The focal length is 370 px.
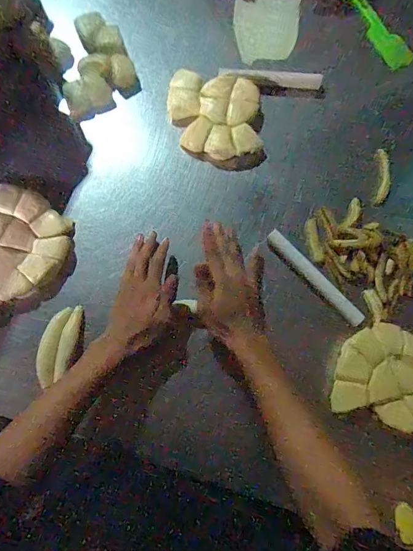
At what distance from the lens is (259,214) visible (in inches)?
23.14

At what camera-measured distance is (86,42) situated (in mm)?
608

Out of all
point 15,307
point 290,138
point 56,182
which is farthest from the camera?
point 290,138

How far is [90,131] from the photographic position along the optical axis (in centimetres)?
59.7

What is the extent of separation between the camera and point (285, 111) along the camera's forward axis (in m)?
0.630

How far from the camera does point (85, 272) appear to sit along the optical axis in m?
0.545

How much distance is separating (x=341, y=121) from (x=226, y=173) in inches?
8.40

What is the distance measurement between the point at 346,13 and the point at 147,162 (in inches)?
17.28

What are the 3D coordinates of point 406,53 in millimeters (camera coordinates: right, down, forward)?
(332, -367, 650)

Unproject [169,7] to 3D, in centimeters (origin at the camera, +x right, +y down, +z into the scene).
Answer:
(-6.7, -47.2, 67.4)

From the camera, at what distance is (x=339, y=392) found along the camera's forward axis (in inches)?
20.26

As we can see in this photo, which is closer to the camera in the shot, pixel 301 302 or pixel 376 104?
pixel 301 302

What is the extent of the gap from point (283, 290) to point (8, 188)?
1.429 feet

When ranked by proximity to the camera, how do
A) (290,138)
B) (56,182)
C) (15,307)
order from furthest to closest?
(290,138) > (56,182) > (15,307)

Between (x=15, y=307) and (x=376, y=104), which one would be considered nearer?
(x=15, y=307)

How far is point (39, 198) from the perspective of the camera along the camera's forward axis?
0.541 meters

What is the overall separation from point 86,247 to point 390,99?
0.553 m

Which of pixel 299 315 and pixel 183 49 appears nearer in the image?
pixel 299 315

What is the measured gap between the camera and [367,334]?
534 millimetres

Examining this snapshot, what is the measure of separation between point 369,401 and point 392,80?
52.5 centimetres

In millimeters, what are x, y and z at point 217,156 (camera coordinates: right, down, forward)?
(17, -188, 595)

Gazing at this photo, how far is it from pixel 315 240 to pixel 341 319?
127mm

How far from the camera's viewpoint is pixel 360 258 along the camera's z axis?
1.850 ft
